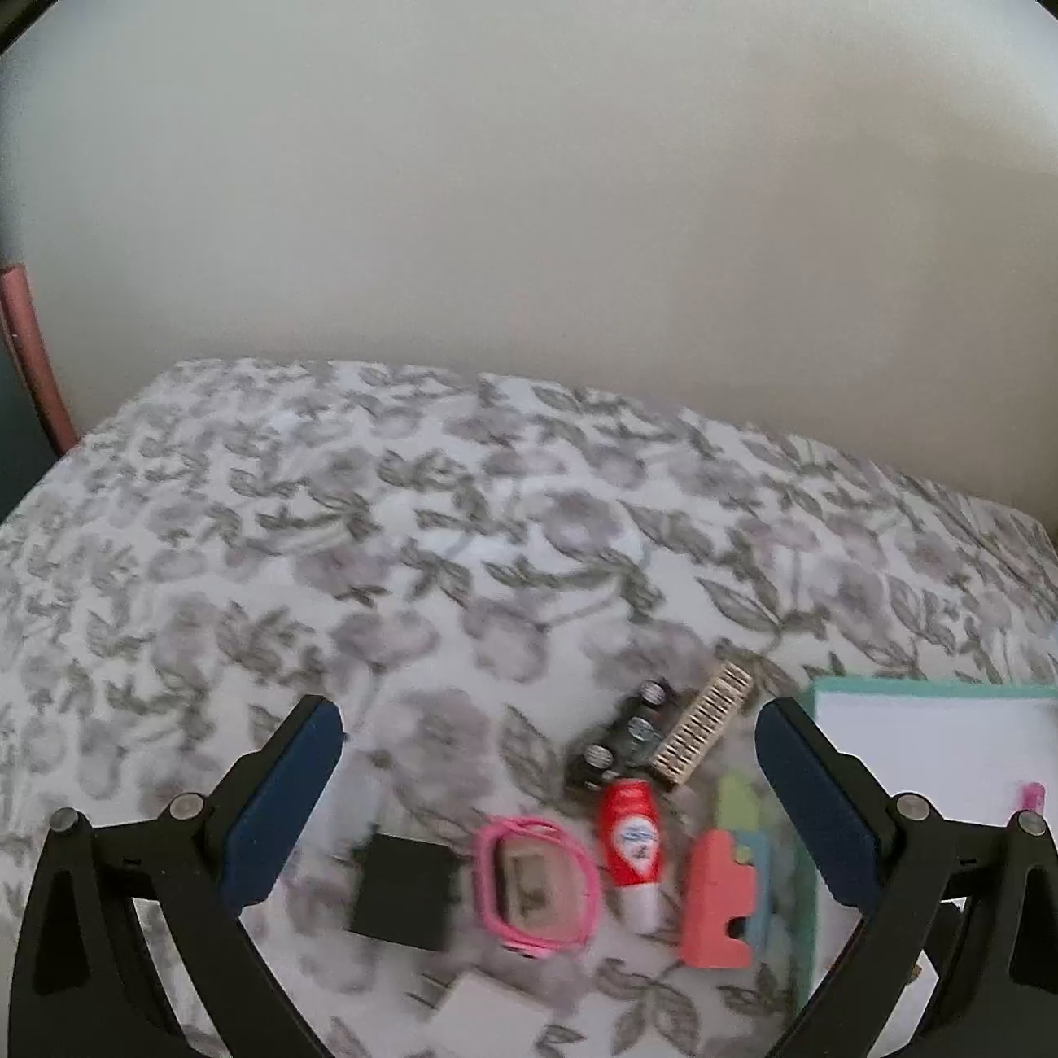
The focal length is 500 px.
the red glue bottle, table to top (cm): 1.8
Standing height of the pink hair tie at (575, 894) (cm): 4.5
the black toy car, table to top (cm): 3.2
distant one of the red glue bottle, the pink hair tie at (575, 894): red glue bottle
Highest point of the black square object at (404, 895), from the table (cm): 2.8
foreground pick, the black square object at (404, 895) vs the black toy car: black square object
